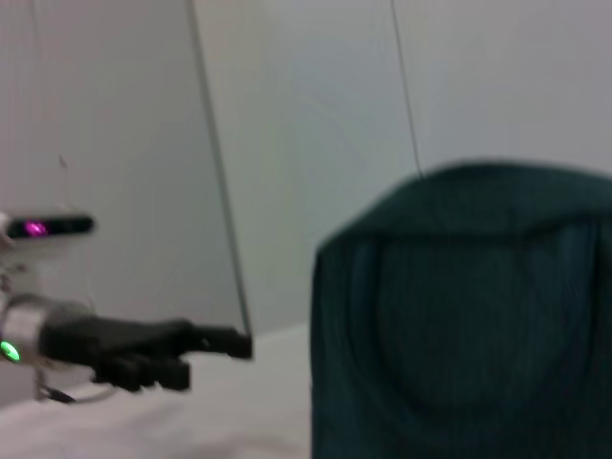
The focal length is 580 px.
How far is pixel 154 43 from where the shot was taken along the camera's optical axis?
1.45 meters

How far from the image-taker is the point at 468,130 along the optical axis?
0.71 m

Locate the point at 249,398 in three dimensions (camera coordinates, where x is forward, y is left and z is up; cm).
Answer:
(67.3, 7.3, -19.3)

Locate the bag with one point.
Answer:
(459, 316)

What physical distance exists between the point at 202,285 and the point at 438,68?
944mm

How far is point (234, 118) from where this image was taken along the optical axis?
135.1 cm

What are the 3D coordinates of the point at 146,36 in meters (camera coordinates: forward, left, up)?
(1.447, 0.410, 0.483)

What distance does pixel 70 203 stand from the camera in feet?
4.55

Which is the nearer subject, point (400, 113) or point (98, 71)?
point (400, 113)

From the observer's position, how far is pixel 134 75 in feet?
4.72

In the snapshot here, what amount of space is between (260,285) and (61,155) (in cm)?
56.3

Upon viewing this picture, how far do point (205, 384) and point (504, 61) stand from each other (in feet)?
1.74

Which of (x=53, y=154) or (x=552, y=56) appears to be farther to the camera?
(x=53, y=154)

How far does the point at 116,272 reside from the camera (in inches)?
55.75

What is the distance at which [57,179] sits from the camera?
1.38 metres

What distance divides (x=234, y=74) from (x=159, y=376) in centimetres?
93.5

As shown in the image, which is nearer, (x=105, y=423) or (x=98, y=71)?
(x=105, y=423)

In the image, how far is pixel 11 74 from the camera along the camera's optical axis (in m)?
1.35
